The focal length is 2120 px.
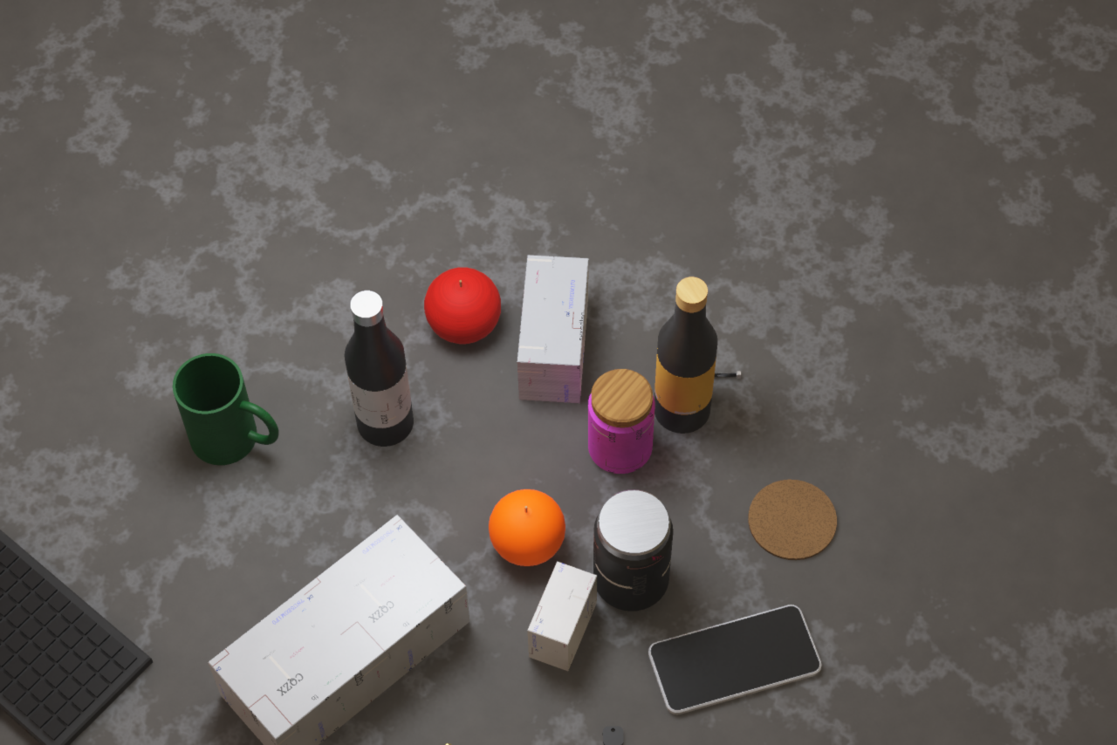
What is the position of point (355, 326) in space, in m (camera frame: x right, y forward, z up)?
(-0.197, 2.056, 0.044)

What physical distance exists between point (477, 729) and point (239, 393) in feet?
1.350

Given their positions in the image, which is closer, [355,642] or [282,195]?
[355,642]

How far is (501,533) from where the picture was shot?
210.2 centimetres

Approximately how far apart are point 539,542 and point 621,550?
0.377ft

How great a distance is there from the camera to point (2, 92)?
2462 mm

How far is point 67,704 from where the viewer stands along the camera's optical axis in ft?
6.753

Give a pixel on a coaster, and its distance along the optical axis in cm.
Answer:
[792, 519], 216.8 cm

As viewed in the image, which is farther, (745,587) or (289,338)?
(289,338)

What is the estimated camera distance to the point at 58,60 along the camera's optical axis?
248.5 centimetres

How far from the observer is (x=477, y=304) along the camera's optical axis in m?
2.226

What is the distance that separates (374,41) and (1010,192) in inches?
29.74

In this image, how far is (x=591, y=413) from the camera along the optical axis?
6.991 ft

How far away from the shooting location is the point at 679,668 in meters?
2.081

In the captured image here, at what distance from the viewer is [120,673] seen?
207.4 cm

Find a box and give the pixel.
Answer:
[342, 639]

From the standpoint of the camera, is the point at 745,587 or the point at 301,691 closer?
the point at 301,691

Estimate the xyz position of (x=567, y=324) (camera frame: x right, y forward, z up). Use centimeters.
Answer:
(0.9, 220.0, 4.9)

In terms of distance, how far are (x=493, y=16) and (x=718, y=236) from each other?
0.407m
